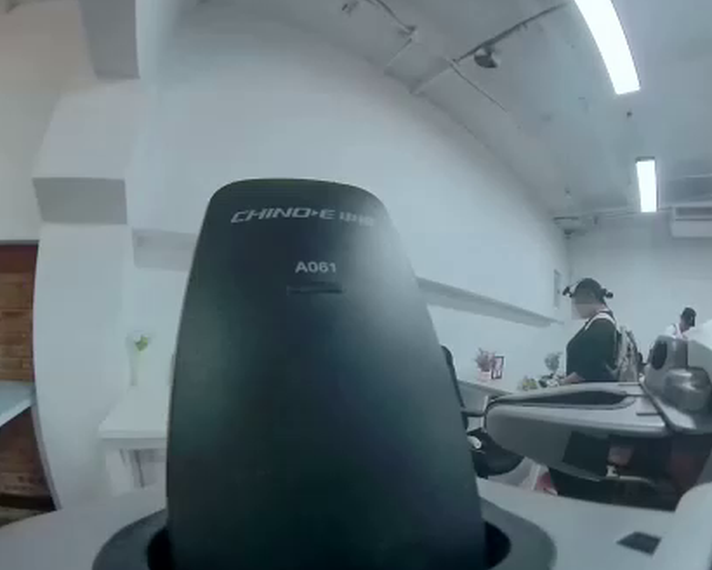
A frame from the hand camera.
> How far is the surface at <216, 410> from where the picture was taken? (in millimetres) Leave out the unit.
59
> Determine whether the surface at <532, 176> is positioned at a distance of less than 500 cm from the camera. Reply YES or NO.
YES
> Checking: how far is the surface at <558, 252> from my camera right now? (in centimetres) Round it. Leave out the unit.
377
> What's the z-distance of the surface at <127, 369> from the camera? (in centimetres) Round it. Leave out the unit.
84
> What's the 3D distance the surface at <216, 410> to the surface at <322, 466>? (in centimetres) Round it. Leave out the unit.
3
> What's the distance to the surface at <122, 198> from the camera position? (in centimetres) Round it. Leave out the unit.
80
